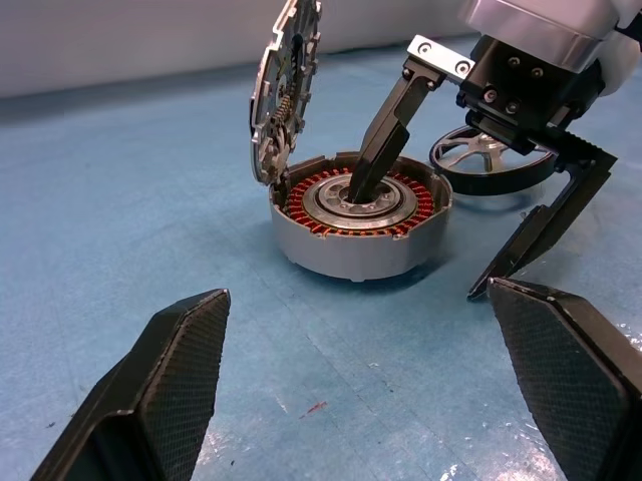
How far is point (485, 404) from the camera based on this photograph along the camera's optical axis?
135 mm

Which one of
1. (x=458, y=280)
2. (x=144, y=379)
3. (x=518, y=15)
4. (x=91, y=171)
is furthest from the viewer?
(x=91, y=171)

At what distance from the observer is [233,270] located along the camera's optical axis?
0.196m

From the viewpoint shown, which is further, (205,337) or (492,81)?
(492,81)

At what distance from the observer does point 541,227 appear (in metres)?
0.168

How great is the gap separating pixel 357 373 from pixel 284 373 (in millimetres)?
27

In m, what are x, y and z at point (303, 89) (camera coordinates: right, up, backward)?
(-0.010, 0.077, -0.199)

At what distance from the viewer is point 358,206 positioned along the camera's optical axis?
0.193 meters

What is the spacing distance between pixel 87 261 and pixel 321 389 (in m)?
0.142

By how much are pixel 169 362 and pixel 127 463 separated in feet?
0.053

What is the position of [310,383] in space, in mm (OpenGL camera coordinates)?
(-5, -52, -145)

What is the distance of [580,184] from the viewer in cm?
16.3

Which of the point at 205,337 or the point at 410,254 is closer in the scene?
the point at 205,337

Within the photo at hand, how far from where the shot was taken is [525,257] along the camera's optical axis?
0.561ft

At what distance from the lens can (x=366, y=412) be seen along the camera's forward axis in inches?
5.37

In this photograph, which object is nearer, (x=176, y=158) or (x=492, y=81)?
(x=492, y=81)

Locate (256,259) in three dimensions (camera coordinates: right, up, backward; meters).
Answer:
(-0.034, -0.008, -0.202)

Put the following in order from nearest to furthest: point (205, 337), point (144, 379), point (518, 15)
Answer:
point (144, 379) < point (205, 337) < point (518, 15)

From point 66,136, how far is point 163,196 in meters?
0.151

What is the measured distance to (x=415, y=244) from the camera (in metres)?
0.175

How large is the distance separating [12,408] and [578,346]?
17.3 centimetres

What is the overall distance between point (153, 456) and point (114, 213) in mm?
207

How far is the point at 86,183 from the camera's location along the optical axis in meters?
0.267
